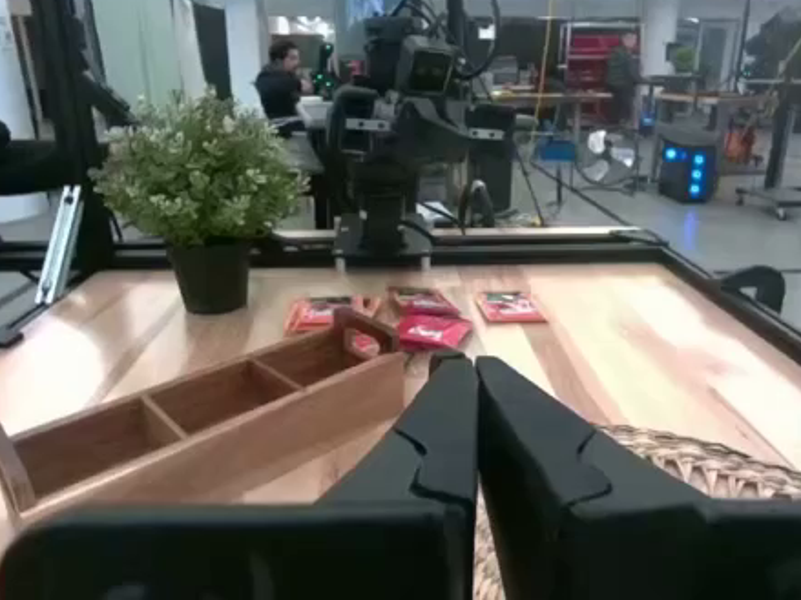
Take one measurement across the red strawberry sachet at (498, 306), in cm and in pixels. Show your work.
Real span: about 6.0 cm
Edges: (478, 306), (535, 306)
Span in the image = 535 - 478 = 57 px
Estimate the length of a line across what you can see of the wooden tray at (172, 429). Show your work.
Real span: about 23.7 cm
Edges: (4, 494), (401, 365)
Span in the image = sqrt((401 - 4)^2 + (494 - 365)^2) = 417 px
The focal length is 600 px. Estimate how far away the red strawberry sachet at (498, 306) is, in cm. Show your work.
Depth = focal length * real span / span in the image = 600 * 6.0 / 57 = 63.2 cm
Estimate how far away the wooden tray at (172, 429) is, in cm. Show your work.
Depth = focal length * real span / span in the image = 600 * 23.7 / 417 = 34.1 cm
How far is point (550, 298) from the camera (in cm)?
65.7
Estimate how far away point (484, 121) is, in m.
0.605
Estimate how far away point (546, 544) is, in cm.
6.6
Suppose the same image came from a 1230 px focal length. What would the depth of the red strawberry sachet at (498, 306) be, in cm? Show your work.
Depth = focal length * real span / span in the image = 1230 * 6.0 / 57 = 129.5 cm
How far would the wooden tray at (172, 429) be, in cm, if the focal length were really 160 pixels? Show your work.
Depth = focal length * real span / span in the image = 160 * 23.7 / 417 = 9.1 cm
